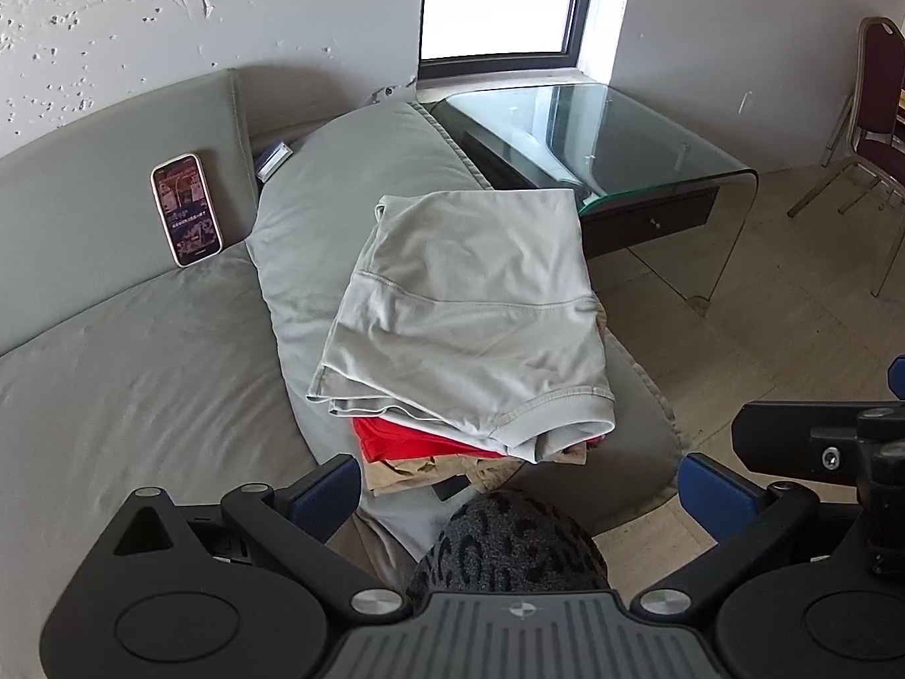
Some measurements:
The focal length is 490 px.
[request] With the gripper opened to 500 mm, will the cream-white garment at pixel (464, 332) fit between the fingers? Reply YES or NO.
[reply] YES
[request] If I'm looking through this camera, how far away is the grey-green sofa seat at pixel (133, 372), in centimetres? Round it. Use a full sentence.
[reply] Measured from the camera, the grey-green sofa seat at pixel (133, 372) is 43 cm away.
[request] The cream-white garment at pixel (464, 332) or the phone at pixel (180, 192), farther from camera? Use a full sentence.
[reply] Of the cream-white garment at pixel (464, 332) and the phone at pixel (180, 192), the one sitting further away is the phone.
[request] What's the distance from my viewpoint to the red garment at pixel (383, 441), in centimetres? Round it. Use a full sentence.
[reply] From the lens, the red garment at pixel (383, 441) is about 35 cm away.
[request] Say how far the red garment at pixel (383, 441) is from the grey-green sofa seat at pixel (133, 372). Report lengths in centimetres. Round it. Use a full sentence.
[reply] Between the red garment at pixel (383, 441) and the grey-green sofa seat at pixel (133, 372), the distance is 36 cm.
